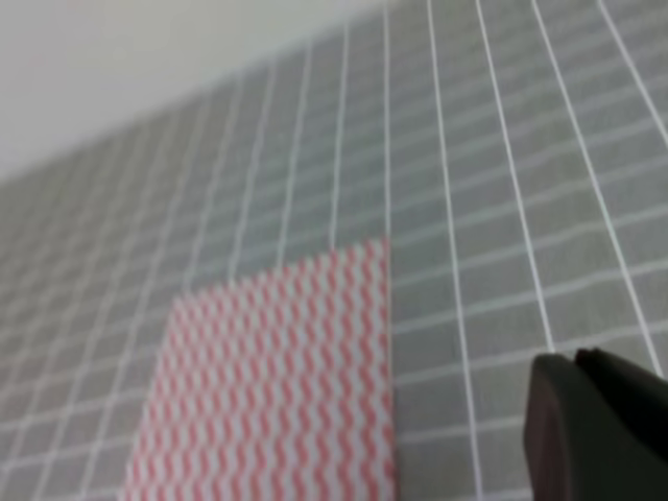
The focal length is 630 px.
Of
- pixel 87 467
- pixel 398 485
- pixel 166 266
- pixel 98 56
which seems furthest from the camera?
pixel 98 56

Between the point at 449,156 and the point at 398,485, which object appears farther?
the point at 449,156

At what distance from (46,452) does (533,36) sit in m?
0.478

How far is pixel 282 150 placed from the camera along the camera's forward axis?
0.556 meters

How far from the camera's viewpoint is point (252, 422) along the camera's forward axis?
0.388 metres

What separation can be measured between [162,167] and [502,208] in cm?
36.7

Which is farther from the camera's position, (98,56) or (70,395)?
(98,56)

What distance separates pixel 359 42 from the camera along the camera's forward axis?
604 millimetres

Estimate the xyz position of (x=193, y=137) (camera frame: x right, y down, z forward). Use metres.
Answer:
(-0.131, -0.134, 0.647)

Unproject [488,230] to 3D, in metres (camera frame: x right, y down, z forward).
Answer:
(0.104, -0.024, 0.397)

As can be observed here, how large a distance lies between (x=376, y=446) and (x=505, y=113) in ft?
0.833

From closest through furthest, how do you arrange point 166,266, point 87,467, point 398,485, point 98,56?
point 398,485
point 87,467
point 166,266
point 98,56

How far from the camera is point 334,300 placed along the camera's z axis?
417 mm

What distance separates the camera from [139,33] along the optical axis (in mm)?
687

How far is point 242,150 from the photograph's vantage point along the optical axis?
58.7 centimetres

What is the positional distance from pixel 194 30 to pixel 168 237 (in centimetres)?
25.8

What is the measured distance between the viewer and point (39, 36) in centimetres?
69.1

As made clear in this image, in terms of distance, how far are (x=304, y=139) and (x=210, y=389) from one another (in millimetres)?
240

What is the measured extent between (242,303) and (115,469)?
138 millimetres

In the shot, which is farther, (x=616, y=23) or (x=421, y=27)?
(x=421, y=27)

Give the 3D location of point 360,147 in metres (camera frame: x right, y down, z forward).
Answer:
(0.030, -0.097, 0.507)

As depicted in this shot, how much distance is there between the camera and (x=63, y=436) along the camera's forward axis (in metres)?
0.467

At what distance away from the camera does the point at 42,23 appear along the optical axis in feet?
2.229
